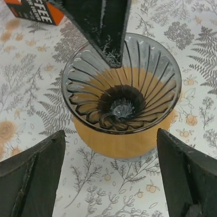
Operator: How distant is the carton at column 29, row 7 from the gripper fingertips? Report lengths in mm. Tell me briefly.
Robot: roughly 442 millimeters
